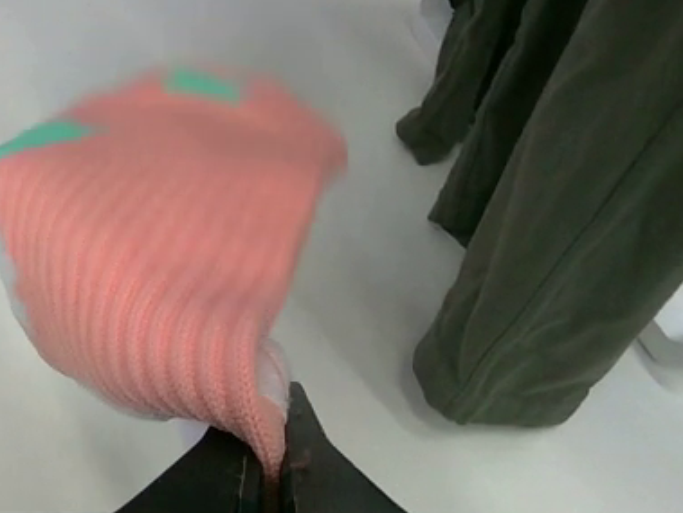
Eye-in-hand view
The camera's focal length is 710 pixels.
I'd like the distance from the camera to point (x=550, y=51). Roughly 37.0 cm.
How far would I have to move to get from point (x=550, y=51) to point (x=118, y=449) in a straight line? Roughly 28.8 cm.
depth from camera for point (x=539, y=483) Roughly 34.9 cm.
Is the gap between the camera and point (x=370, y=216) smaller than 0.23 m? No.
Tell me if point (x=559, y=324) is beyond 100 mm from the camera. Yes.
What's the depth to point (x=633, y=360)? Roughly 41.4 cm.
